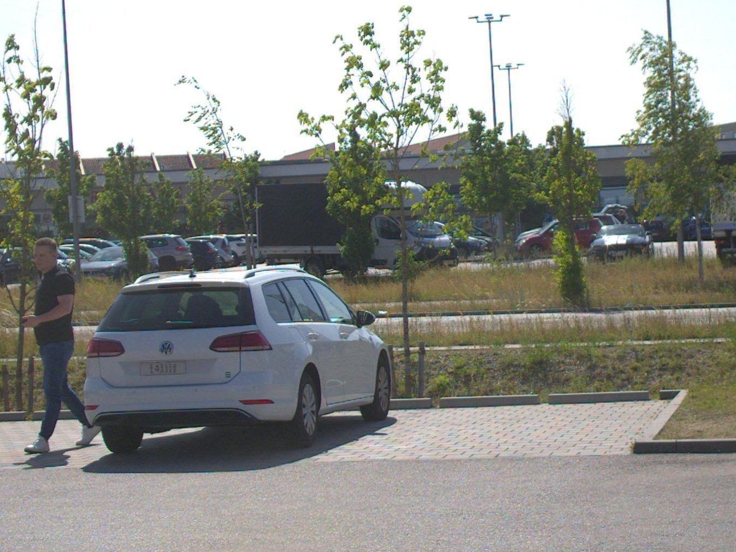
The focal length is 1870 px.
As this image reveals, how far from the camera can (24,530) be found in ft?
35.0

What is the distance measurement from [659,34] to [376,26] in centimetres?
2954

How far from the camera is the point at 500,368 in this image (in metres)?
26.7

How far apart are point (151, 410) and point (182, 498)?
97.7 inches

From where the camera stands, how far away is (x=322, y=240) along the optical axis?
63839 mm

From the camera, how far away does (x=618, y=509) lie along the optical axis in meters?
10.7

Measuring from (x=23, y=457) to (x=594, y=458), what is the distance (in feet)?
16.2

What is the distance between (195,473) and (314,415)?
1.56 metres

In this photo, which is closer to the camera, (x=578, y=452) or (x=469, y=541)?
(x=469, y=541)

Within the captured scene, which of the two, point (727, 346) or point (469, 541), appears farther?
point (727, 346)

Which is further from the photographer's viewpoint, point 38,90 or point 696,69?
point 696,69

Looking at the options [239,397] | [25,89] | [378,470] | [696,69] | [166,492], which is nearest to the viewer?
[166,492]

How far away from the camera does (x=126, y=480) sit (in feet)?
43.4

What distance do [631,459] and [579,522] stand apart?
304 centimetres

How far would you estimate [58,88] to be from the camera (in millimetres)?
24770

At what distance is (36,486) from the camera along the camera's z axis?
43.1 feet

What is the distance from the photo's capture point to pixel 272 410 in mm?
14378

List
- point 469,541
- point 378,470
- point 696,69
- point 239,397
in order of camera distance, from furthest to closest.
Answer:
point 696,69 > point 239,397 > point 378,470 > point 469,541

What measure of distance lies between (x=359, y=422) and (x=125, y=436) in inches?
119

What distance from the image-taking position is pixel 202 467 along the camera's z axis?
14063 mm

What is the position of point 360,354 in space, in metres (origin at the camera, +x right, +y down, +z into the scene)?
(-0.06, 0.68, 16.34)

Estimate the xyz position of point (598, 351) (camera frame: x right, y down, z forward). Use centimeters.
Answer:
(330, 108, 2681)

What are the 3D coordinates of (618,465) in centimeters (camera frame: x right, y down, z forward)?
(174, 131, 1298)
